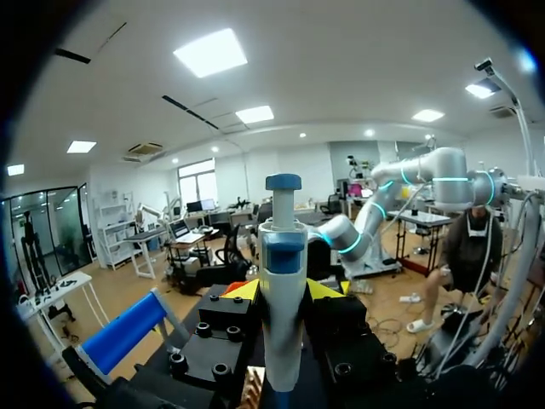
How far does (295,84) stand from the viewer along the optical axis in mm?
2045

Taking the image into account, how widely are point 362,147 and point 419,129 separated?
2.002m

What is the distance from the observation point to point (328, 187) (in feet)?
17.319

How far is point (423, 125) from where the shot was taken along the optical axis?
3.240 m

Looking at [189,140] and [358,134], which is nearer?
[189,140]

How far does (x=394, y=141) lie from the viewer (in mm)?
4908

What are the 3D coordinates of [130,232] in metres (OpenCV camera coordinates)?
(-3.954, 0.493, 3.498)

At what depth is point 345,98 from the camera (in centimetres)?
246.4

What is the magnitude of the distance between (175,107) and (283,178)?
289.9 cm

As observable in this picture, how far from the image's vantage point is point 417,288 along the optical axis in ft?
5.013

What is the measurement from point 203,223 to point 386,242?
16.604ft

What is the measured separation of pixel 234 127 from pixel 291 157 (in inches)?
87.21

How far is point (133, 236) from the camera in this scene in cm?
254.2

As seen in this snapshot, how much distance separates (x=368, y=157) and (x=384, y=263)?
4071 mm

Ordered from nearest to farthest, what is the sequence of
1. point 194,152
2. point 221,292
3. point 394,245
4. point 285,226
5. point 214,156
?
point 285,226 → point 221,292 → point 394,245 → point 194,152 → point 214,156

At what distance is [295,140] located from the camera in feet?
15.653

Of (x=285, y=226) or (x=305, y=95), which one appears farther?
(x=305, y=95)

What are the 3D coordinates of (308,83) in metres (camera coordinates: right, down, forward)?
(0.374, -1.799, 2.028)

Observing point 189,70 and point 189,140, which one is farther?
point 189,140

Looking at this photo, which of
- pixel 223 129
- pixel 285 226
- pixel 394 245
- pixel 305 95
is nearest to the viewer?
pixel 285 226

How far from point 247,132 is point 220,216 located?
2878mm

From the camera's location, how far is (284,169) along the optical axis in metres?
5.285

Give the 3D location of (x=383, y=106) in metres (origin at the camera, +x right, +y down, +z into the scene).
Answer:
(1.943, -2.048, 2.603)
